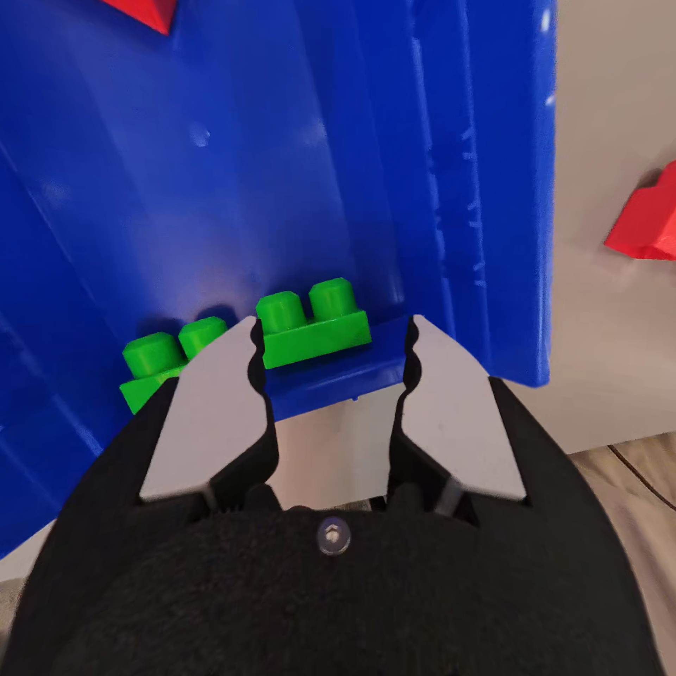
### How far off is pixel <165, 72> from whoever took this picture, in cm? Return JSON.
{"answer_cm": 13.8}

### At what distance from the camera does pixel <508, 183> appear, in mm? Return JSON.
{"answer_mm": 91}

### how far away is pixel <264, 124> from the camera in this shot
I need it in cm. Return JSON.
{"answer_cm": 15.1}

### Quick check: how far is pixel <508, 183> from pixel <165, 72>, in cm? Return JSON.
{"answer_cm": 16.7}

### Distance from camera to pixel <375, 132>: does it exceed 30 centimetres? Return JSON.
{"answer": false}

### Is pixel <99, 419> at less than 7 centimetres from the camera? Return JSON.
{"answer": false}

